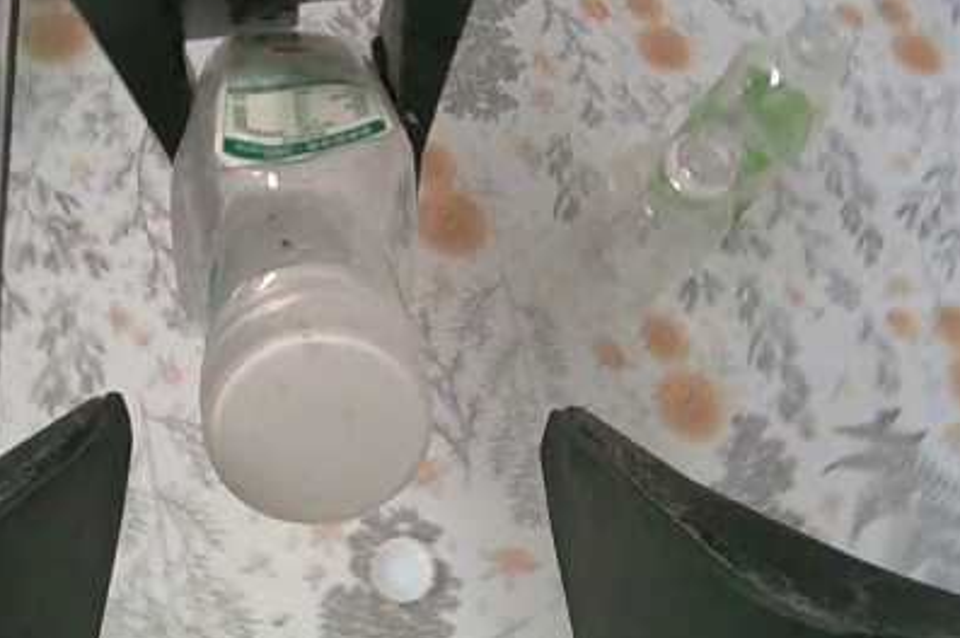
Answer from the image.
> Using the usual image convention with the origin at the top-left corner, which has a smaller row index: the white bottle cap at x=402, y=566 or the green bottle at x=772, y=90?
The green bottle.
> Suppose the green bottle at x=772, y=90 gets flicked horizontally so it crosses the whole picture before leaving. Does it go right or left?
Left.
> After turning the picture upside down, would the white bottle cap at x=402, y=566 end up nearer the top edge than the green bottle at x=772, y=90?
Yes.
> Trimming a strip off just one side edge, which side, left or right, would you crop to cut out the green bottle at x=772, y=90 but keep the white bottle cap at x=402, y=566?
Right.
